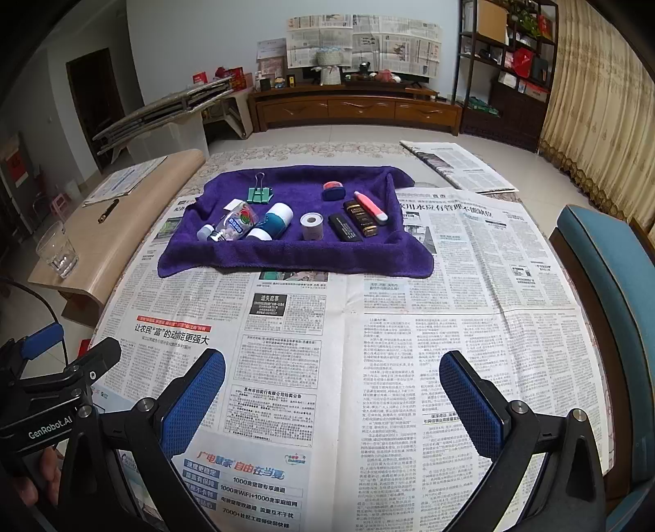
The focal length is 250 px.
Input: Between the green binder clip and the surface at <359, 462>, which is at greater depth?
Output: The green binder clip
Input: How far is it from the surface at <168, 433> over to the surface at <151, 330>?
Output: 28 centimetres
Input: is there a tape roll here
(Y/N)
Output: Y
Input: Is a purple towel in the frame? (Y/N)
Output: Y
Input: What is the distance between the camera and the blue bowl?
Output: Not in the image
